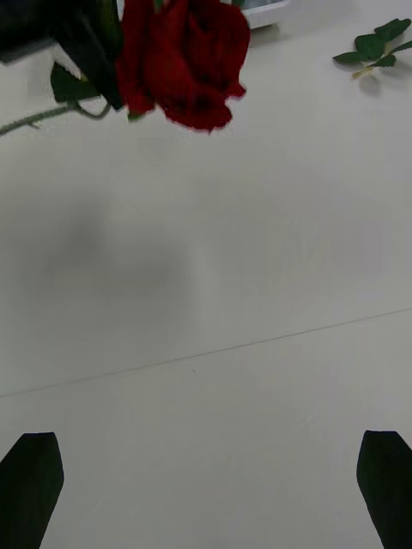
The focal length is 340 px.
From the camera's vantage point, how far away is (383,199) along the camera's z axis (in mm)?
334

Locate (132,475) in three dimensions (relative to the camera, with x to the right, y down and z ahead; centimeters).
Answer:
(-5.3, 15.3, 25.5)

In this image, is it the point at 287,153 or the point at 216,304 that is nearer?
the point at 216,304

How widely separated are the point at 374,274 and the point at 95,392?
0.266 meters

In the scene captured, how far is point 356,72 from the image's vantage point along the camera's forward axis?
0.426 meters

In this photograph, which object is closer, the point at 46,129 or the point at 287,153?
the point at 287,153

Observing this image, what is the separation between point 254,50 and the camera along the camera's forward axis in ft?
1.584

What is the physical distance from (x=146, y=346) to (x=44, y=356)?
98mm

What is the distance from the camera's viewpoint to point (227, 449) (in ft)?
0.832

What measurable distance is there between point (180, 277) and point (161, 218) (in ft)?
0.253

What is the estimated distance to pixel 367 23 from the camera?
1.547ft

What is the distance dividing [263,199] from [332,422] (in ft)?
0.723

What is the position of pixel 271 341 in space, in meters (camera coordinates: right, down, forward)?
(0.059, 0.056, 0.286)

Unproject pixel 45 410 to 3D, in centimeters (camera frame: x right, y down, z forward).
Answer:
(-13.4, 11.6, 28.8)

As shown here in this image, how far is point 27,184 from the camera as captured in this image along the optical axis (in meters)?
0.424

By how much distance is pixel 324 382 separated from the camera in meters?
0.265

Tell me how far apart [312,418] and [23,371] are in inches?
10.00

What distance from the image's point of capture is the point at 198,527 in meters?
0.234

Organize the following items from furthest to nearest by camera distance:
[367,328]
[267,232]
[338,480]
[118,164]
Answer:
[118,164] > [267,232] > [367,328] > [338,480]

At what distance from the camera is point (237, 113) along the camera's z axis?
16.73 inches

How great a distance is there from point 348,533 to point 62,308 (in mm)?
295

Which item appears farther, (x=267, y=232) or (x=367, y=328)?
(x=267, y=232)

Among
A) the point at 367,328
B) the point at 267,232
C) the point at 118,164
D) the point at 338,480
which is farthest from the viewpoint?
the point at 118,164
